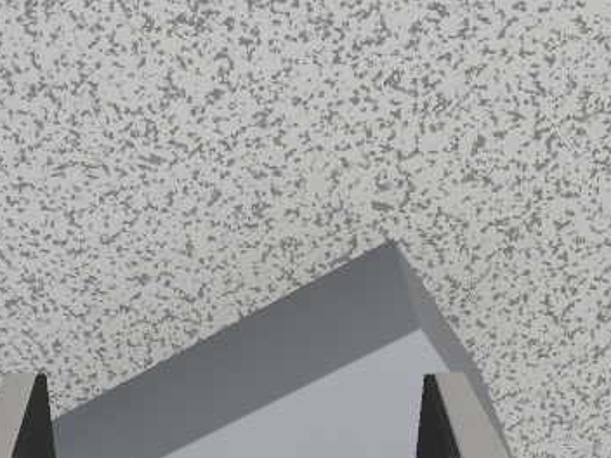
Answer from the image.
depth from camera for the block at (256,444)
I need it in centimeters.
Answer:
17.8 cm.
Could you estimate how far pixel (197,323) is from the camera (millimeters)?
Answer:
205 mm.
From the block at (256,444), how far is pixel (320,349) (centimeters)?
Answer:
2.2 cm.
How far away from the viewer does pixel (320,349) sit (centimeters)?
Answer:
17.9 cm.
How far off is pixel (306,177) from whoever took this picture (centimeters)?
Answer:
19.0 cm.
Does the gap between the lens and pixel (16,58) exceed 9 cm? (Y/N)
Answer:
Y.
